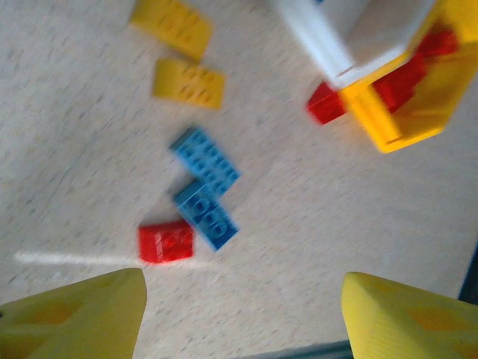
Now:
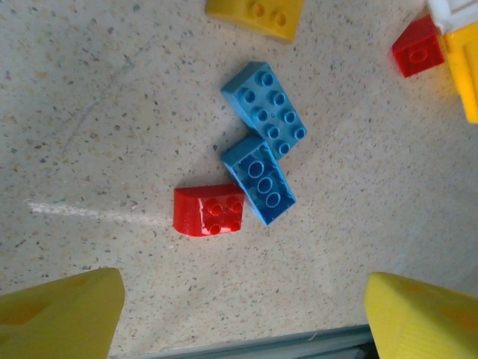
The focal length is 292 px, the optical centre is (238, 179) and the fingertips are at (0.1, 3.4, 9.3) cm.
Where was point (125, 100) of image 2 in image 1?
[94, 162]
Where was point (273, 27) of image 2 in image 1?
[203, 102]
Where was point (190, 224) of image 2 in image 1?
[153, 254]
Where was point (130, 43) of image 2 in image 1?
[97, 121]
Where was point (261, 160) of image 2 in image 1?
[204, 199]
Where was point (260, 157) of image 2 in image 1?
[203, 197]
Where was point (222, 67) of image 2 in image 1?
[168, 132]
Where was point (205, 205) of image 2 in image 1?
[163, 238]
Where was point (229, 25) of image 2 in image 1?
[170, 103]
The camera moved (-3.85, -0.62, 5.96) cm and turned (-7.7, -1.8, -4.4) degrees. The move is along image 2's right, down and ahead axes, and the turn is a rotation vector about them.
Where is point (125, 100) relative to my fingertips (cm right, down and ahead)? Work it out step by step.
In image 1: (94, 162)
Lens distortion: small
With the camera's turn undone = (94, 162) rotated by (7.7, 1.8, 4.4) degrees = (106, 112)
Parallax in x = 106 - 125 = -19 px
Pixels from centre = 106 - 238 = -132 px
Depth = (focal length * move right - pixels from centre * move ahead) / parallax = (292 * (-3.85) - (-132) * 5.96) / (-19) = (-1124.2 - (-786.72)) / (-19) = -337.48 / (-19) = 17.8 cm
Right of the camera = (x - centre x) * depth / focal length = (125 - 238) * 17.8 / 292 = -6.9 cm
Down from the camera = (y - centre y) * depth / focal length = (100 - 179) * 17.8 / 292 = -4.8 cm
Offset = (right, down, depth) - fingertips = (-6.9, -4.8, 17.8) - (0.1, 3.4, 9.3) = (-7.0, -8.2, 8.5) cm
Between the fingers? no
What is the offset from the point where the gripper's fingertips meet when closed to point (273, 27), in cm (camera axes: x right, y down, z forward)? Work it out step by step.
In image 1: (203, 102)
Lens distortion: small
With the camera's turn undone = (203, 102) rotated by (7.7, 1.8, 4.4) degrees = (219, 56)
Parallax in x = 219 - 273 = -54 px
Pixels from centre = 219 - 238 = -19 px
Depth = (focal length * move right - pixels from centre * move ahead) / parallax = (292 * (-3.85) - (-19) * 5.96) / (-54) = (-1124.2 - (-113.24)) / (-54) = -1010.96 / (-54) = 18.7 cm
Right of the camera = (x - centre x) * depth / focal length = (273 - 238) * 18.7 / 292 = 2.2 cm
Down from the camera = (y - centre y) * depth / focal length = (27 - 179) * 18.7 / 292 = -9.7 cm
Offset = (right, down, depth) - fingertips = (2.2, -9.7, 18.7) - (0.1, 3.4, 9.3) = (2.1, -13.1, 9.4) cm
Between the fingers? no
